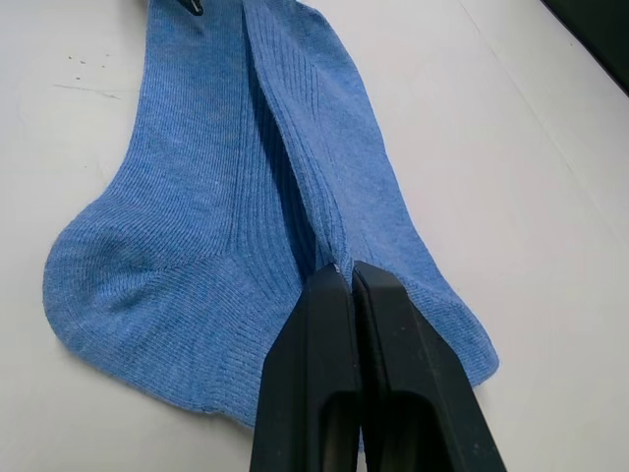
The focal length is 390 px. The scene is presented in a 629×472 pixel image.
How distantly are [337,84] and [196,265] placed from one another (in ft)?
0.441

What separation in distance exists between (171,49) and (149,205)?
9.1cm

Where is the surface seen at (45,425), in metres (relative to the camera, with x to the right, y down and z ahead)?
(-0.068, 0.048, 0.096)

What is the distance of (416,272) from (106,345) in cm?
10.9

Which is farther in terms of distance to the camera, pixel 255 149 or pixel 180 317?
pixel 255 149

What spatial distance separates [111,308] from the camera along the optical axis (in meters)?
0.107

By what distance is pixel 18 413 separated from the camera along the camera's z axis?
0.095 metres

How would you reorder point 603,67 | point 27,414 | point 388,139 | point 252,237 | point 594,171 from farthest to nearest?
point 603,67, point 594,171, point 388,139, point 252,237, point 27,414

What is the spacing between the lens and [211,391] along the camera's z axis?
0.106 metres

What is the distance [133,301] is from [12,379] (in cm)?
3.4

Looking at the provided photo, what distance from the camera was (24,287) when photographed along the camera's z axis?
0.108 metres

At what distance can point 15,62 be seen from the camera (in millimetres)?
146

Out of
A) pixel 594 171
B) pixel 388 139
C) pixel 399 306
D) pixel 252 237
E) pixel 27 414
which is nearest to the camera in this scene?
pixel 399 306

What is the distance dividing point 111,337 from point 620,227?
1.005 ft

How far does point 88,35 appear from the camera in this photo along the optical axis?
16.8 centimetres

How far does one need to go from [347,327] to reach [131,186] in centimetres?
9.9

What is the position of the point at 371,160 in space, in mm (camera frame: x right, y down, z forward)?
(27, -36, 184)

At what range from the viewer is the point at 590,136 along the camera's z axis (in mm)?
315

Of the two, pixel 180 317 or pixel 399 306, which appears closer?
pixel 399 306

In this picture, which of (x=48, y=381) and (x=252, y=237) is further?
(x=252, y=237)

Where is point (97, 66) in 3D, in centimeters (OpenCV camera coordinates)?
(-9.3, -7.2, 16.1)

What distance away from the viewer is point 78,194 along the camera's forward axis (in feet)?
0.425

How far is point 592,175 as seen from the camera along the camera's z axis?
11.03 inches
